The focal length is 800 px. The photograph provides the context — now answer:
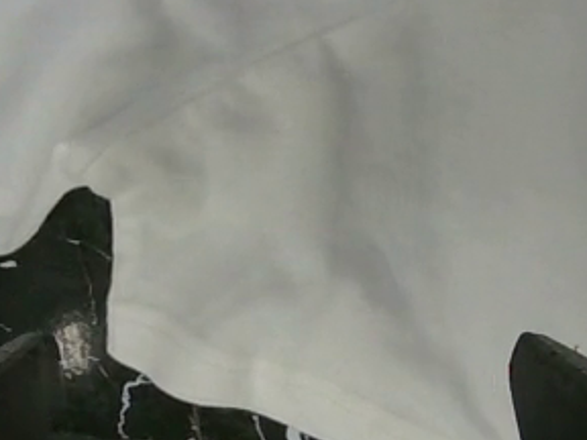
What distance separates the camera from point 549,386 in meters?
0.130

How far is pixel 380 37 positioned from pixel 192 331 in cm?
10.2

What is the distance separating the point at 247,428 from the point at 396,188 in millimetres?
94

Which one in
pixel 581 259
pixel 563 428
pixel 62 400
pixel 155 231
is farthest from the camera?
pixel 62 400

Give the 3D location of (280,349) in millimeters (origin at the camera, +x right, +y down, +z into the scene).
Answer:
(-4, 39, 237)

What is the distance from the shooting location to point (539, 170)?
20.3 centimetres

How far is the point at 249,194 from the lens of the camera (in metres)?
0.226

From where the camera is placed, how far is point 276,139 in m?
0.219

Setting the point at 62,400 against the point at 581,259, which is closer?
the point at 581,259

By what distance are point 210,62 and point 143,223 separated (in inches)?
2.07

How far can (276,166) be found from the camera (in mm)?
221

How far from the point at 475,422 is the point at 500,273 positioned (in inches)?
1.82

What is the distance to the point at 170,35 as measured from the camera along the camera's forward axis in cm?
21.7

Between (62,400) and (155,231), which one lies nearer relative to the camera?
(155,231)

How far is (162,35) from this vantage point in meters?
0.218

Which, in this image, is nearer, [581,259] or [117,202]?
[581,259]

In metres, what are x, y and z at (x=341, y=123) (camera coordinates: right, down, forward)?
(0.013, -0.025, 0.213)

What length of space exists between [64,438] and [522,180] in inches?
6.96

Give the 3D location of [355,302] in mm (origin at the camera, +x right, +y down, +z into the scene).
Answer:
(18, 24, 227)

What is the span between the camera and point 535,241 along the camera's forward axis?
208mm

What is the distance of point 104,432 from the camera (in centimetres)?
26.8

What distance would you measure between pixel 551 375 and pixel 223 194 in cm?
12.1

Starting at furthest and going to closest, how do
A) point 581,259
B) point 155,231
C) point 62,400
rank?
point 62,400 > point 155,231 > point 581,259
